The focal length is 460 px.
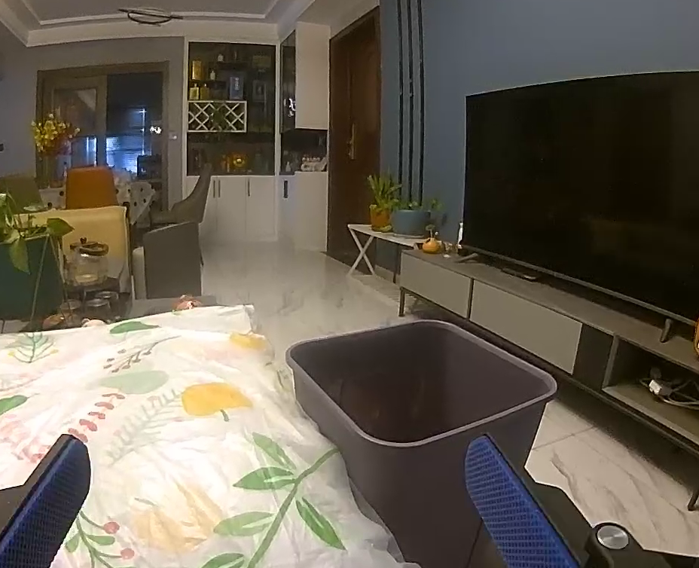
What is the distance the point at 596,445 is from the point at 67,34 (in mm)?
5567

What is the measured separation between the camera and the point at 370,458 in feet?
1.153

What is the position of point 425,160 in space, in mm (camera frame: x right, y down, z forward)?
(530, -829, 3059)

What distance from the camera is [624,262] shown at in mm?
1522

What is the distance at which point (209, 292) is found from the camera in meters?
3.083

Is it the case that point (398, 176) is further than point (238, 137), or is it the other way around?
point (238, 137)

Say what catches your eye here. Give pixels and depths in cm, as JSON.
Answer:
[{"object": "white leaf-print cloth", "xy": [159, 447], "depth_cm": 35.7}, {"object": "TV", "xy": [588, 190], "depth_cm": 166.4}, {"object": "grey plastic bin", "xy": [422, 416], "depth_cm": 60.3}]

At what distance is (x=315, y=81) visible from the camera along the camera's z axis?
4.493 metres

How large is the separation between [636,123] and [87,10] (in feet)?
15.557

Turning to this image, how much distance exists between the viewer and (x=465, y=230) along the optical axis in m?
2.450

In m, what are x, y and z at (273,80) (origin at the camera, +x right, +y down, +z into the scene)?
(-0.803, -2.338, 4.924)

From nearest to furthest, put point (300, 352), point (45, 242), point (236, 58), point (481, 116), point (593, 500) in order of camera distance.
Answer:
1. point (300, 352)
2. point (45, 242)
3. point (593, 500)
4. point (481, 116)
5. point (236, 58)

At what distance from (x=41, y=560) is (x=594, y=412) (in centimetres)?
182.6

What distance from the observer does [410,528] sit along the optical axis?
37.4 centimetres

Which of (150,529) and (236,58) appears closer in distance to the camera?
(150,529)

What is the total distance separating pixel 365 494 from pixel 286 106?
4.958m

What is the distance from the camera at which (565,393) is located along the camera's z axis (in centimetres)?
170.5

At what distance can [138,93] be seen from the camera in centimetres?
448.7
